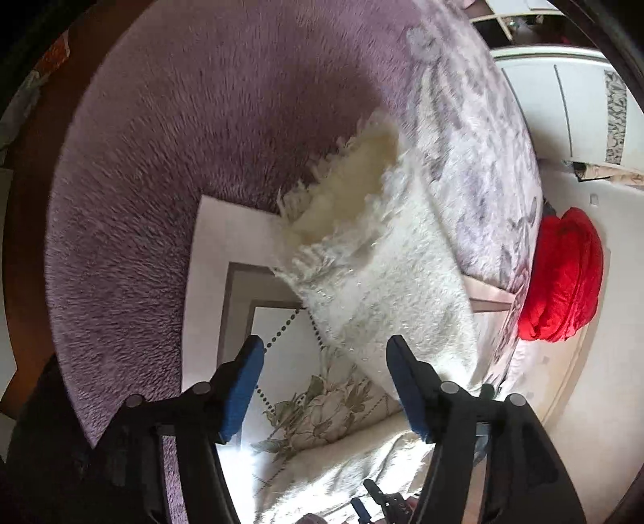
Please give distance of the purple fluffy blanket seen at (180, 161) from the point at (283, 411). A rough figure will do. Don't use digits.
Two hundred one millimetres.
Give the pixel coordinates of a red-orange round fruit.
Can't see any red-orange round fruit.
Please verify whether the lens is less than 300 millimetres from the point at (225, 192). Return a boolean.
True
